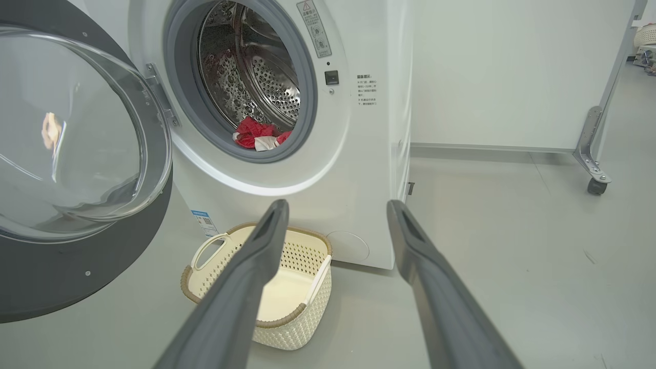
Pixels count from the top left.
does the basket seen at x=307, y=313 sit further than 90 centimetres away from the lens No.
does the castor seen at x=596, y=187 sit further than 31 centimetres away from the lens Yes.
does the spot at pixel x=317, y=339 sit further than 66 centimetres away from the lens No.
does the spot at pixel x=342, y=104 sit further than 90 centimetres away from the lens No.
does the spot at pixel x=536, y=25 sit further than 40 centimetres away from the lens Yes.
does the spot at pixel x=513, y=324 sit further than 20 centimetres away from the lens Yes.
